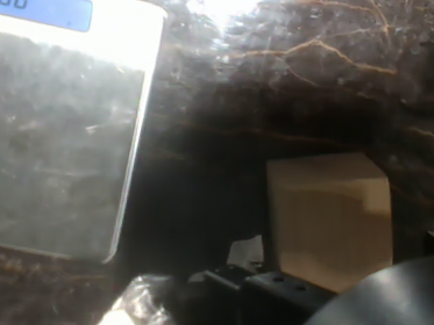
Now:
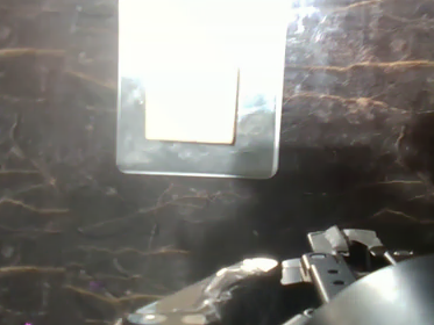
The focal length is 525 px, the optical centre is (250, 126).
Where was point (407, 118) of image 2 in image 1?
hidden
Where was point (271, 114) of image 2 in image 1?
[117, 180]
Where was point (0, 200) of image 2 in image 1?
out of view
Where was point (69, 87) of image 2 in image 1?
out of view
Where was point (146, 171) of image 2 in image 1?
out of view
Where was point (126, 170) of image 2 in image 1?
out of view
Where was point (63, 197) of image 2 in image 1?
out of view
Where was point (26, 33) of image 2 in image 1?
out of view
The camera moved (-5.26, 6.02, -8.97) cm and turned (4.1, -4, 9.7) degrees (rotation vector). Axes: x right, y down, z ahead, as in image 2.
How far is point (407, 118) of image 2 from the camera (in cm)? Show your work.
Match in image 1: hidden, so can't triangulate
Depth ≈ 35.1 cm
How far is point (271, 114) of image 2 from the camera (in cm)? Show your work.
Match in image 1: (117, 180)
Lens distortion: small
With the camera's turn undone = (117, 180) rotated by (-4.1, 4, -9.7) degrees = (168, 236)
Disparity in y = 236 - 114 = 122 px
Pixels from centre = 236 - 126 = 110 px
Depth = (focal length · move down - pixels from centre · move ahead) / disparity = (525 · 6.02 - 110 · (-8.97)) / 122 = (3160.5 - (-986.7)) / 122 = 4147.2 / 122 = 34.0 cm
